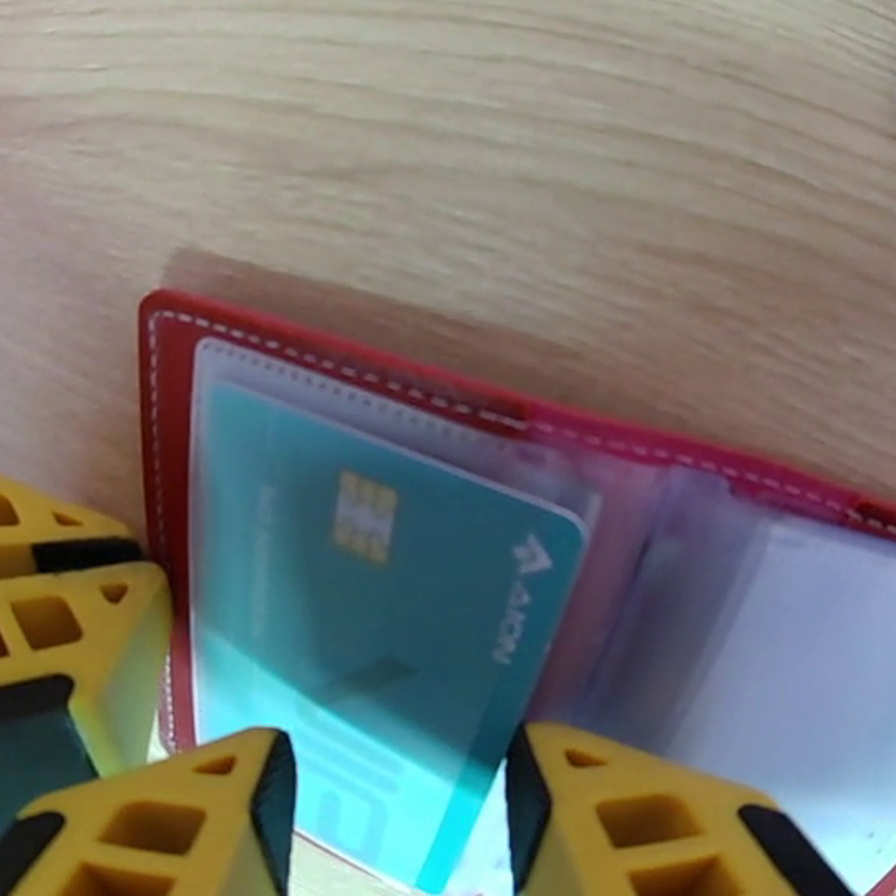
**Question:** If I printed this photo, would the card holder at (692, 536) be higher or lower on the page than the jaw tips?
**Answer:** higher

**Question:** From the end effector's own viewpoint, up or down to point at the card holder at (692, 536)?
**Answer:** up

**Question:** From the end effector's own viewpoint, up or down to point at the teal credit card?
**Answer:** up

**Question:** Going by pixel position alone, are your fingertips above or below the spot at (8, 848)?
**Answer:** above

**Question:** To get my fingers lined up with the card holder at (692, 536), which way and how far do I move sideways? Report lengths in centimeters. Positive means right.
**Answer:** +3.4

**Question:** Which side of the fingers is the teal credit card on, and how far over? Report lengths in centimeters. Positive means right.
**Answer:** -0.4

